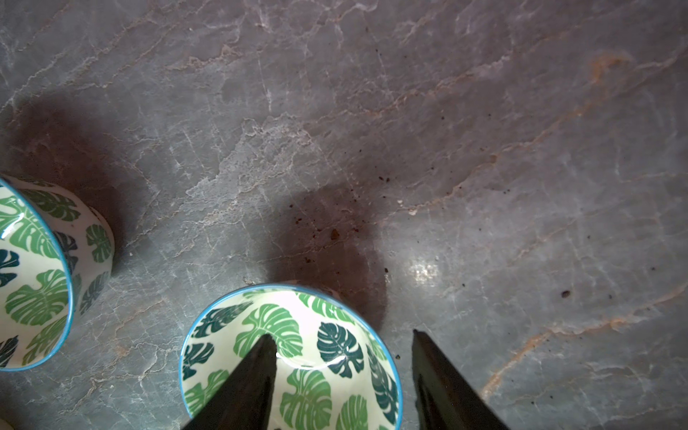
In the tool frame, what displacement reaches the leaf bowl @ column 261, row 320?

55 millimetres left / 50 millimetres down / 55 millimetres forward

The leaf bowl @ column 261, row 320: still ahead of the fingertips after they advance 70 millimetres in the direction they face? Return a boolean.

False

